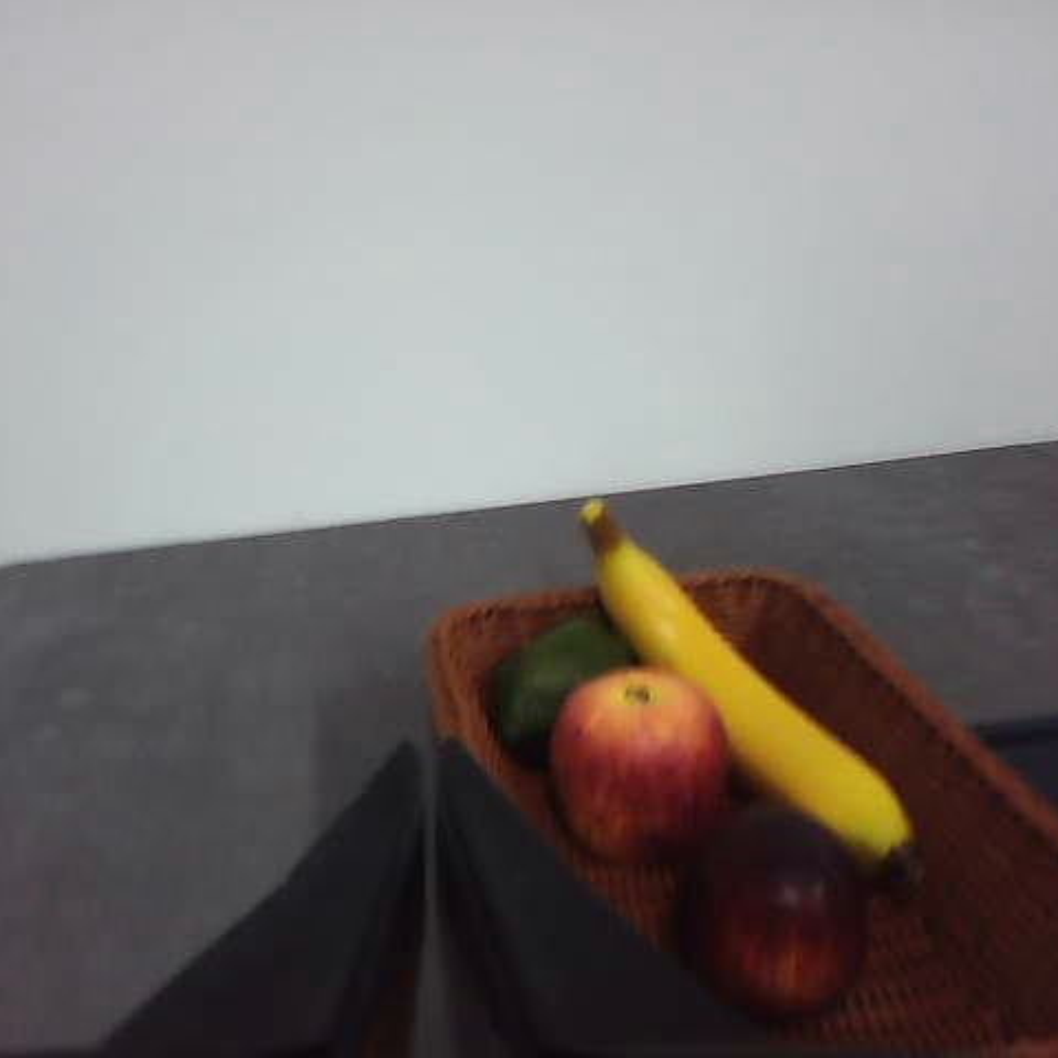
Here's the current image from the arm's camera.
To reach the green fruit at column 538, row 673 starting at the yellow banana at column 790, row 754, which would be the wrong way to move in the image, left or right?
Answer: right
Suppose the image were accidentally flipped horizontally. Would the yellow banana at column 790, row 754 then show up to the right or left of the green fruit at column 538, row 673?
Answer: left
